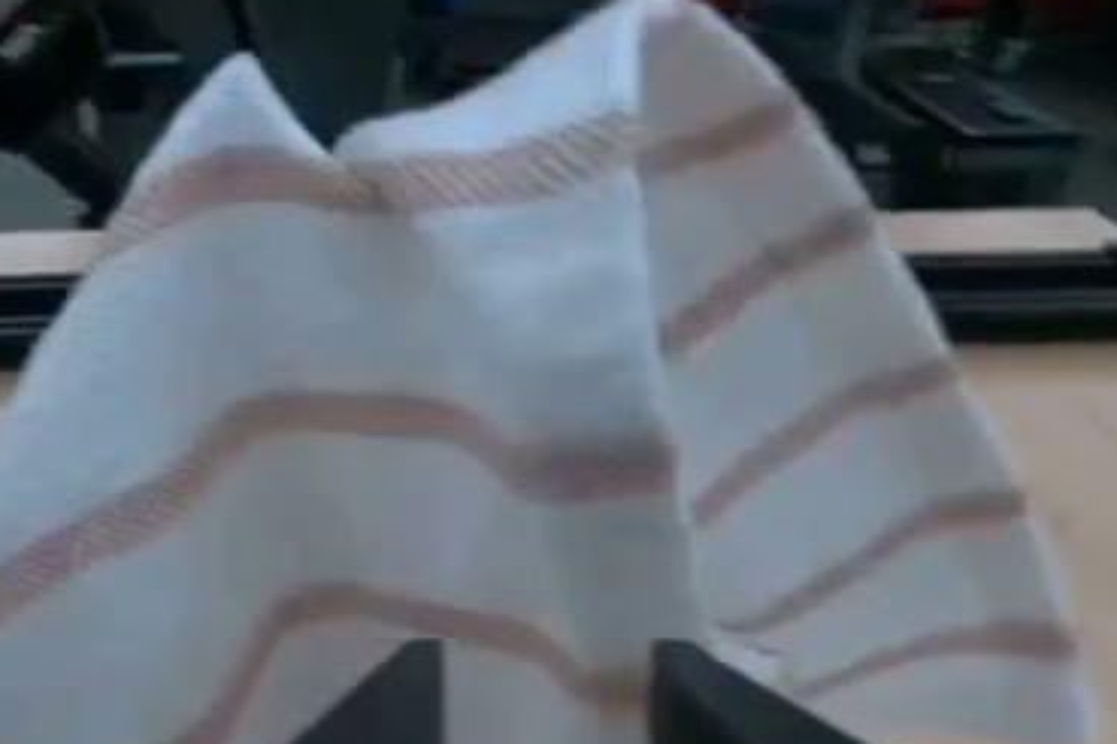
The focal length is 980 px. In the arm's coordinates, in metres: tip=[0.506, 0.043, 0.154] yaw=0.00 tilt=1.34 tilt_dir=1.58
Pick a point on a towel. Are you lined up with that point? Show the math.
Towel: pixel (455, 473)
Spot straight below the gripper: below the picture
Gap right in the picture ≈ -0.010 m
Gap up in the picture ≈ 0.025 m
Picture right, in the arm's axes = (cos(yaw), sin(yaw)) = (cos(0.00), sin(0.00)) = (1.000, 0.000)
Picture up, in the arm's axes = (-sin(yaw), cos(yaw)) = (0.000, 1.000)
Move = gap right × picture right + gap up × picture up = -0.010 × (1.000, 0.000) + 0.025 × (0.000, 1.000) = (-0.010, 0.025) m
New position = tip + move = (0.506, 0.043) + (-0.010, 0.025) = (0.496, 0.068) m
Length of the move = √((-0.010)² + 0.025²) = 0.027 m
Lined up (within 0.02 m)? 0.027 ≥ 0.02, so no
